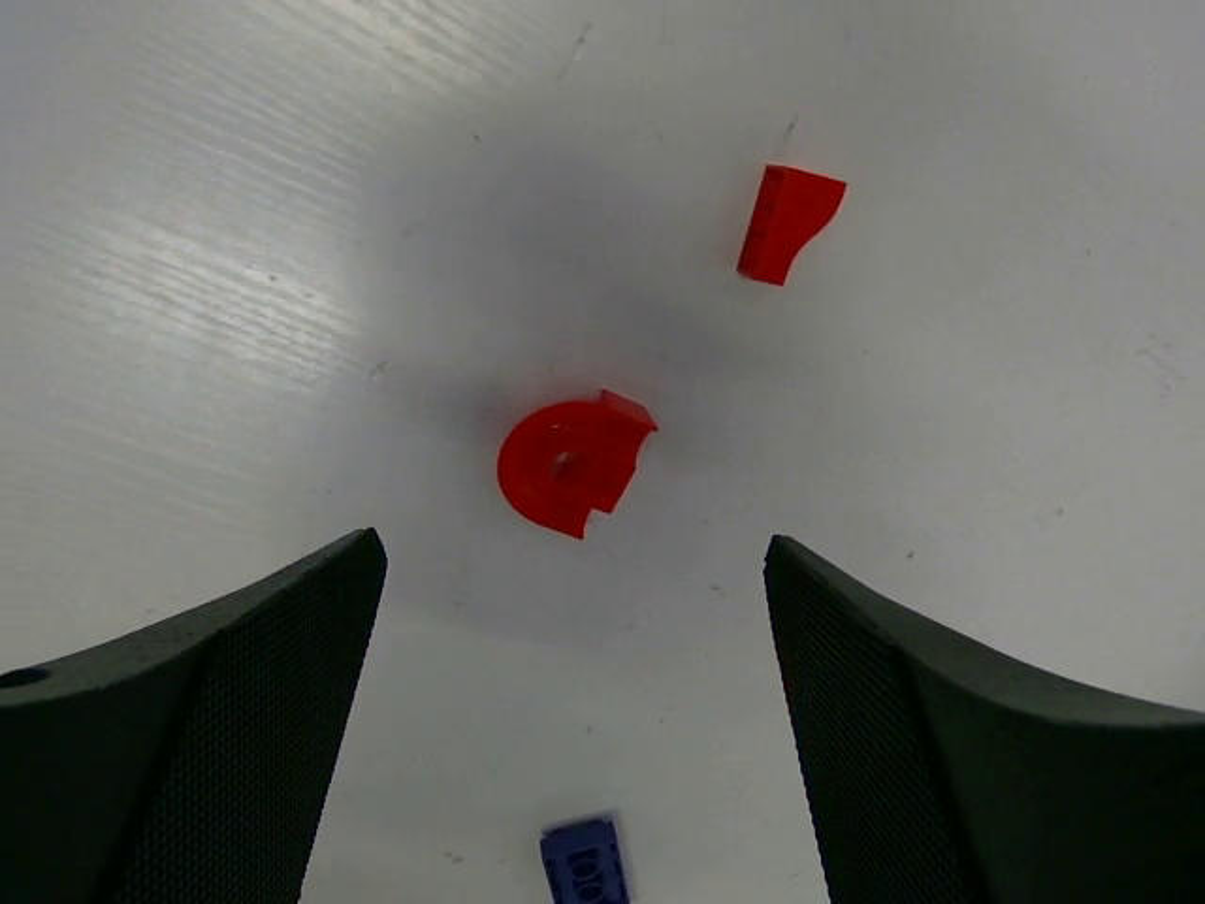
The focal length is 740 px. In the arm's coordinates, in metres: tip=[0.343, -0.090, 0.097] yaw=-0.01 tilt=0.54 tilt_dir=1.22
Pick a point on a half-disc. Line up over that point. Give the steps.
Half-disc: pixel (571, 462)
Spot straight below the gripper: (532, 426)
Offset right in the image ≈ 0.012 m
Offset up in the image ≈ -0.015 m
Image right, in the arm's axes = (cos(yaw), sin(yaw)) = (cos(-0.01), sin(-0.01)) = (1.000, -0.010)
Image up, in the arm's axes = (-sin(yaw), cos(yaw)) = (0.010, 1.000)
Move = offset right · image right + offset up · image up = 0.012 · (1.000, -0.010) + (-0.015) · (0.010, 1.000) = (0.012, -0.015) m
Target = tip + move = (0.343, -0.090) + (0.012, -0.015) = (0.355, -0.105) m
Distance to move = √(0.012² + (-0.015)²) = 0.019 m
Lined up before the move (within 0.02 m)? 0.019 < 0.02, so yes
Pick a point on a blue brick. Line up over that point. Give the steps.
Blue brick: pixel (584, 863)
Spot straight below the gripper: (532, 426)
Offset right in the image ≈ 0.018 m
Offset up in the image ≈ -0.201 m
Image right, in the arm's axes = (cos(yaw), sin(yaw)) = (cos(-0.01), sin(-0.01)) = (1.000, -0.010)
Image up, in the arm's axes = (-sin(yaw), cos(yaw)) = (0.010, 1.000)
Move = offset right · image right + offset up · image up = 0.018 · (1.000, -0.010) + (-0.201) · (0.010, 1.000) = (0.016, -0.201) m
Target = tip + move = (0.343, -0.090) + (0.016, -0.201) = (0.359, -0.291) m
Distance to move = √(0.016² + (-0.201)²) = 0.202 m
Lined up before the move (within 0.02 m)? 0.202 ≥ 0.02, so no
